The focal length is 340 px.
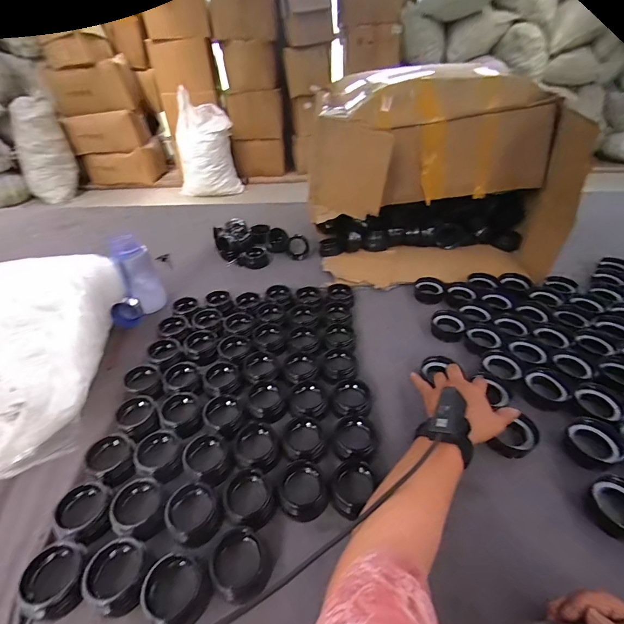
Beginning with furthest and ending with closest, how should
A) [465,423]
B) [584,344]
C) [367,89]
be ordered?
[367,89] → [584,344] → [465,423]

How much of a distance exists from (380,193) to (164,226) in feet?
3.187

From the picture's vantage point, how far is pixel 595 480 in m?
0.426

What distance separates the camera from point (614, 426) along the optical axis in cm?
46.6

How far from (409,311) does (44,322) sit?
27.83 inches

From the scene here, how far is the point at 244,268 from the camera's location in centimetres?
96.7

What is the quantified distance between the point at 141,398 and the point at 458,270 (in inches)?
30.97

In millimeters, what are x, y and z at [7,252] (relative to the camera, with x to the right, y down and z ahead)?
(-1012, -198, 1125)

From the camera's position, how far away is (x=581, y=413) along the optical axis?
1.608 feet

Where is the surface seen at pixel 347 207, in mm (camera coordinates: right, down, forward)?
(92, -268, 870)

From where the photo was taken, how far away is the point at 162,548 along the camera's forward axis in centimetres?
40.4

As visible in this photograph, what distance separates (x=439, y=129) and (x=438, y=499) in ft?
2.479

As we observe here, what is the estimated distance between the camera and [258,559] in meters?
0.391

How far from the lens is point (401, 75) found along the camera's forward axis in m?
0.860

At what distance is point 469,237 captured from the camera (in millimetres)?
913

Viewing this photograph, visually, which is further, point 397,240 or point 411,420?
point 397,240

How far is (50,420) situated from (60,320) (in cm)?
17.3

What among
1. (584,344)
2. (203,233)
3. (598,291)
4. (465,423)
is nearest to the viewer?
(465,423)

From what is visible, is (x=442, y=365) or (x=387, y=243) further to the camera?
(x=387, y=243)

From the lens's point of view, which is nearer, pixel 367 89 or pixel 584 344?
pixel 584 344

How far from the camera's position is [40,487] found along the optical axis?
463 millimetres

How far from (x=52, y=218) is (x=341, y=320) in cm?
128.4

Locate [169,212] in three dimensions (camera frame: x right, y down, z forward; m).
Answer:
(-0.581, -0.405, 1.379)
